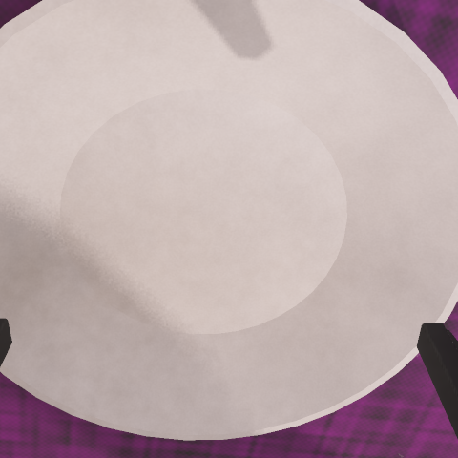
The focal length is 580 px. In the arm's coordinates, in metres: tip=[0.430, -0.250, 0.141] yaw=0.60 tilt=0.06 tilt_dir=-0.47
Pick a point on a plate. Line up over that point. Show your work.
Plate: at (200, 207)
Going straight down, the gripper lands at: (212, 220)
Gap right in the image ≈ -0.004 m
Gap up in the image ≈ 0.005 m
Image right, in the arm's axes = (cos(yaw), sin(yaw)) = (cos(0.60), sin(0.60)) = (0.825, 0.565)
Image up, in the arm's axes = (-sin(yaw), cos(yaw)) = (-0.565, 0.825)
Move = gap right * image right + gap up * image up = -0.004 * (0.825, 0.565) + 0.005 * (-0.565, 0.825) = (-0.006, 0.002) m
New position = tip + move = (0.430, -0.250) + (-0.006, 0.002) = (0.424, -0.248) m
Length of the move = sqrt((-0.006)^2 + 0.002^2) = 0.006 m
Already lined up (within 0.02 m)? 0.006 < 0.02, so yes
